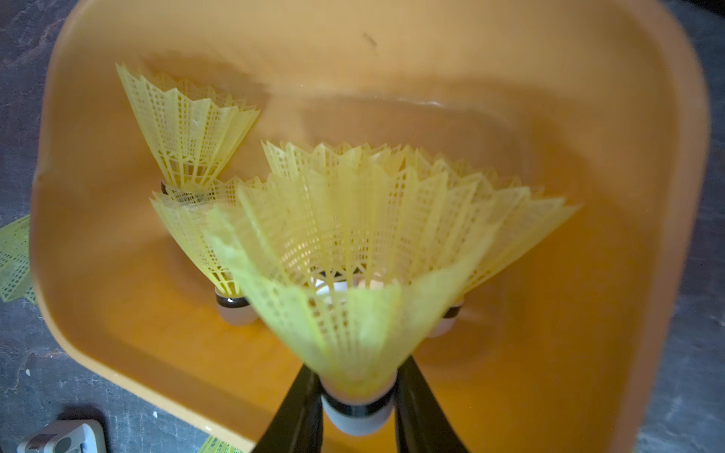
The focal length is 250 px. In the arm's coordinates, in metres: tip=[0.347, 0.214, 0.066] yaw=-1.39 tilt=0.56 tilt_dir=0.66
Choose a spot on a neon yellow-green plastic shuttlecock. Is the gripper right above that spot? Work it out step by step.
Neon yellow-green plastic shuttlecock: at (195, 123)
Spot straight below the gripper: (359, 366)
Error right in the picture ≈ -0.087 m
Error up in the picture ≈ 0.096 m
Picture right, in the arm's axes = (cos(yaw), sin(yaw)) = (cos(-1.39), sin(-1.39)) = (0.180, -0.984)
Picture up, in the arm's axes = (-sin(yaw), cos(yaw)) = (0.984, 0.180)
Move = error right × picture right + error up × picture up = -0.087 × (0.180, -0.984) + 0.096 × (0.984, 0.180) = (0.079, 0.103) m
Target = tip + move = (0.347, 0.214) + (0.079, 0.103) = (0.426, 0.317) m
Length of the move = √(0.079² + 0.103²) = 0.130 m
Lined up (within 0.02 m)? 0.130 ≥ 0.02, so no
